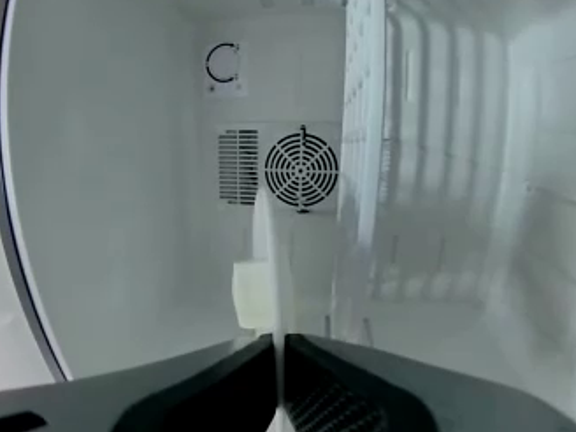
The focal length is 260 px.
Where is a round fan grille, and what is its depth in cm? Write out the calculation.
Location: (301, 164)
Endpoints: (275, 144), (327, 196)
Apparent size = sqrt((327 - 275)^2 + (196 - 144)^2) = 74 px
Real size ≈ 7.6 cm
Distance from the camera = focal length * real size / apparent size = 260 * 7.6 / 74 = 26.7 cm
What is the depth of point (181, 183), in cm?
28.6
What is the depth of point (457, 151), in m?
0.24
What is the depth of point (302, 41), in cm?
24.5
